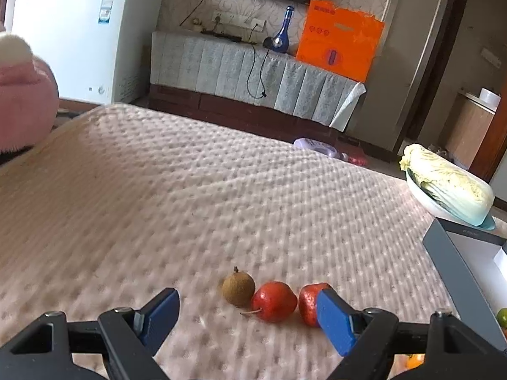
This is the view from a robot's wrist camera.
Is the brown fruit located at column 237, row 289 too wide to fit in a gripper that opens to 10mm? yep
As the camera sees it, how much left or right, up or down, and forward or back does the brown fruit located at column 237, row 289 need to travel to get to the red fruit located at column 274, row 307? right by 27mm; down by 12mm; back by 9mm
